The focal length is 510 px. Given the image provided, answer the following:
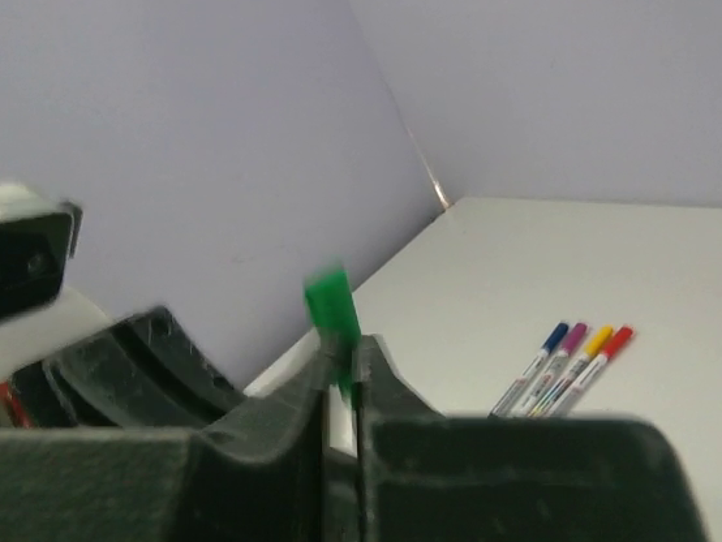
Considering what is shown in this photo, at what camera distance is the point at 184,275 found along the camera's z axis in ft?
2.417

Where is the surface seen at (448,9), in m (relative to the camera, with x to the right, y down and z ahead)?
(0.118, -0.351, 0.690)

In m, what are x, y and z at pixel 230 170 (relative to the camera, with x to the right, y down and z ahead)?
(-0.190, -0.147, 0.753)

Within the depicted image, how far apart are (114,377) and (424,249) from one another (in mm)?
703

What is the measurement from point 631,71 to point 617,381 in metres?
0.348

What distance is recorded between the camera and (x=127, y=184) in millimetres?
678

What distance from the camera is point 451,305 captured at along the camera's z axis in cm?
68.3

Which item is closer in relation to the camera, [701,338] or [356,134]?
[701,338]

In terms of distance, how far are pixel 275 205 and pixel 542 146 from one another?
406mm

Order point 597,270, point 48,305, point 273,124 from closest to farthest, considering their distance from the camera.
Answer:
point 48,305 < point 597,270 < point 273,124

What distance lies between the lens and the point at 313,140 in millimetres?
821

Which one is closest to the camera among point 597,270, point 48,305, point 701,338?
point 48,305

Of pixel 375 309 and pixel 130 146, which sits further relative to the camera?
pixel 375 309

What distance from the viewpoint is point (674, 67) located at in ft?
1.747

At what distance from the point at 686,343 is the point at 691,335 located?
10 millimetres

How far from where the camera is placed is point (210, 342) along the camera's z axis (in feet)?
2.534

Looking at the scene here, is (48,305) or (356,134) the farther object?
(356,134)

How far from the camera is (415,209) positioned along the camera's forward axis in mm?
957

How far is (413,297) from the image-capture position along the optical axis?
2.437 ft

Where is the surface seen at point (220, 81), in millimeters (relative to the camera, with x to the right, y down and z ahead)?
(-197, -267, 728)

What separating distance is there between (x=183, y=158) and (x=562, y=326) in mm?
536

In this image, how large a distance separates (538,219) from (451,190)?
233 mm

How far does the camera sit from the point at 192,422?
0.175 m
